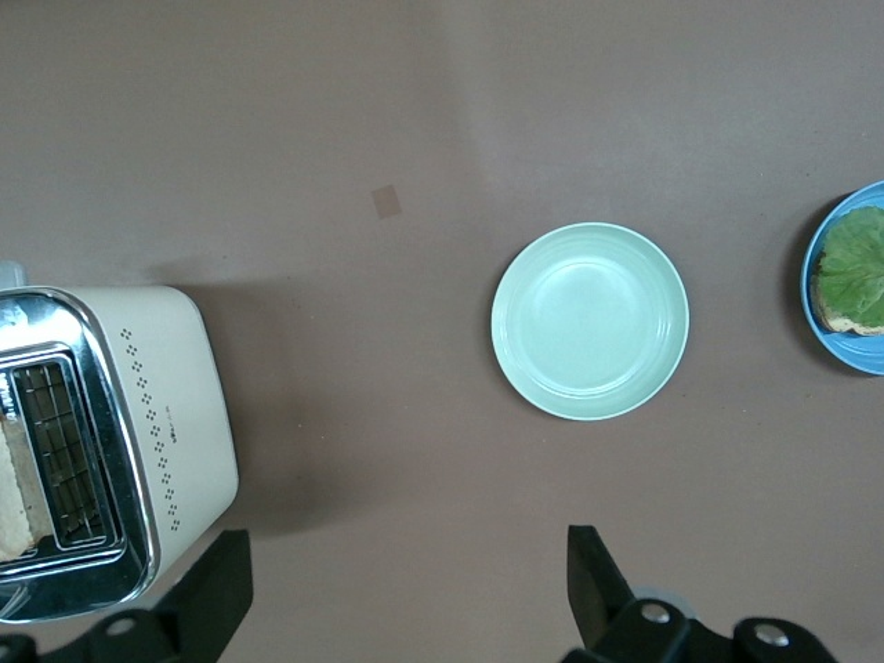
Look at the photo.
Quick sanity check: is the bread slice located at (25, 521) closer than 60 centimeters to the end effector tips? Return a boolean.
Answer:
true
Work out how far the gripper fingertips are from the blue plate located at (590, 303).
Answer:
Around 42.6 centimeters, I'd say.
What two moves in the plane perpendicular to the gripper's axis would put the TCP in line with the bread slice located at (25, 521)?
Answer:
Shift 29.5 centimeters to the left and 9.0 centimeters down.
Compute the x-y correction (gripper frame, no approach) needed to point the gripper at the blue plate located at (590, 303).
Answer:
In gripper coordinates, pointing the fingers straight at the blue plate located at (590, 303) calls for a shift of 15.7 centimeters to the right and 6.3 centimeters up.
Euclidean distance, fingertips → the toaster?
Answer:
It measures 32.0 centimeters.
